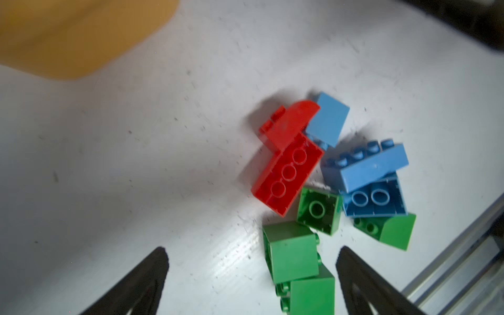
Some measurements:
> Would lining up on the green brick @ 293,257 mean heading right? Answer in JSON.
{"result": true}
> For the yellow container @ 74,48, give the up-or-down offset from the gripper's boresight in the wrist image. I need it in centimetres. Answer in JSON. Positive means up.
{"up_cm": 9.5}
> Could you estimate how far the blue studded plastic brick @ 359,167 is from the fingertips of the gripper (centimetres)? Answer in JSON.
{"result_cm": 11.4}
